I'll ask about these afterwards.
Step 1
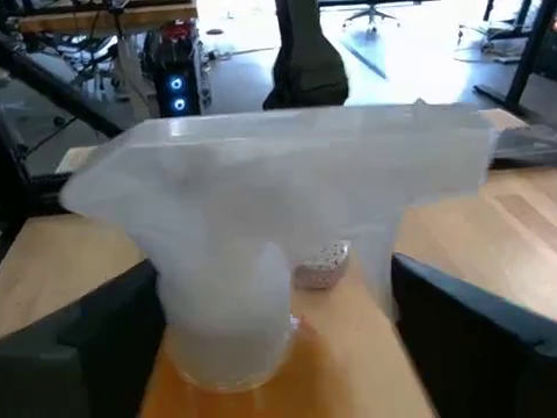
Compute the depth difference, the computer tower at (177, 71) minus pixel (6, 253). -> Roughly 1.74 m.
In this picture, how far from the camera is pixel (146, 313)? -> Roughly 0.08 m.
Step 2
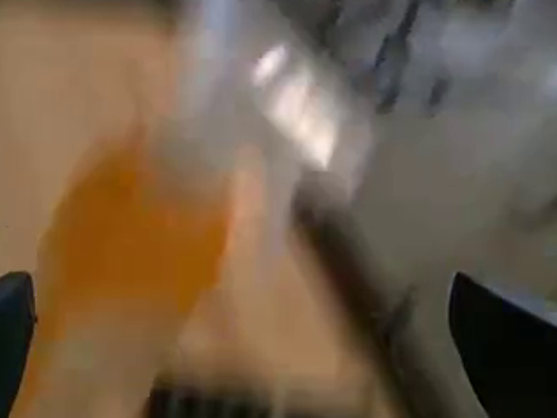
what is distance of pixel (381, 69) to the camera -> Roughly 2.62 m.
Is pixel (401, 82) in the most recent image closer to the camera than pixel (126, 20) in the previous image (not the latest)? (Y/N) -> N.
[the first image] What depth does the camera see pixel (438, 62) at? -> Roughly 3.27 m.
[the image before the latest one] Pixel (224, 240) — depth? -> Roughly 0.09 m.
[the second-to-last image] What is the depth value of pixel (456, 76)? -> Roughly 3.00 m.
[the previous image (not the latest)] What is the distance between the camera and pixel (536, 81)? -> Roughly 2.84 m.
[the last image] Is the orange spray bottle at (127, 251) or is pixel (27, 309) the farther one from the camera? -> The orange spray bottle at (127, 251).
